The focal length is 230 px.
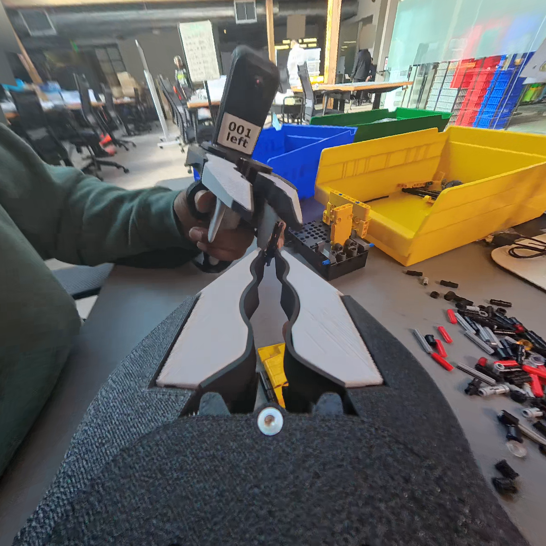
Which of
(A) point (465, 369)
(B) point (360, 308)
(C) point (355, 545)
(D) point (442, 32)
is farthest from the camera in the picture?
(D) point (442, 32)

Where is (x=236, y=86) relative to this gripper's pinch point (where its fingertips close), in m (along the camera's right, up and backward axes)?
(-0.033, 0.152, -0.052)

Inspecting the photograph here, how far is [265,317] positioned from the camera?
0.801 ft

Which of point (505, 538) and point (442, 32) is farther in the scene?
point (442, 32)

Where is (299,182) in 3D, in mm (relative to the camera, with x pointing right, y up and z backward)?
(49, 167, -422)

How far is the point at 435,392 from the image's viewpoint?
0.201 ft

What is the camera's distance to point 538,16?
8.929 feet

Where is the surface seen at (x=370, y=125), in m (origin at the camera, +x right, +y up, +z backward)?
(0.216, 0.329, -0.510)

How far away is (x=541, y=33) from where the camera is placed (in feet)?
8.95

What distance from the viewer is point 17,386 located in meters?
0.17

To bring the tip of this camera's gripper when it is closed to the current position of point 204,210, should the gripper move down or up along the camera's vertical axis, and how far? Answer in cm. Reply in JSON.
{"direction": "up", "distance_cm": 4.5}

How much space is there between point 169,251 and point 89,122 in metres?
3.73

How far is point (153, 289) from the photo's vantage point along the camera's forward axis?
11.56 inches

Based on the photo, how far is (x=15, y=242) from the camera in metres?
0.20

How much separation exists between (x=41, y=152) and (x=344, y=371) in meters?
3.81

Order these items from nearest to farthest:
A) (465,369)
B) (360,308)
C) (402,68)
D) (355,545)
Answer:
(355,545) → (360,308) → (465,369) → (402,68)

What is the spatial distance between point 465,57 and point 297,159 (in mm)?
5276

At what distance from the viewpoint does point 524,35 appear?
9.404 ft

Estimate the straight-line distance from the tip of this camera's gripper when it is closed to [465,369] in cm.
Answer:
18.1

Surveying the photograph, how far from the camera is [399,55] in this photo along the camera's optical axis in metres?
4.48

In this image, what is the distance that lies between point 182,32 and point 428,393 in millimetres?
2484

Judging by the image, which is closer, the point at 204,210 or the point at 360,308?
the point at 360,308

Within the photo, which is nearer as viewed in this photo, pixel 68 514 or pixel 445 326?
pixel 68 514

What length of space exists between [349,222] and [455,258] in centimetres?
15.5

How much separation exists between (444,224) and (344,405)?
26.9 cm

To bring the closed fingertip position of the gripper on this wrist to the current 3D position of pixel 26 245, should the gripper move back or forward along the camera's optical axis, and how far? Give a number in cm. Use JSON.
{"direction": "forward", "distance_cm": 6.0}

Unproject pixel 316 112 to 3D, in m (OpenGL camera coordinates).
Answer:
(0.600, 2.222, -3.171)
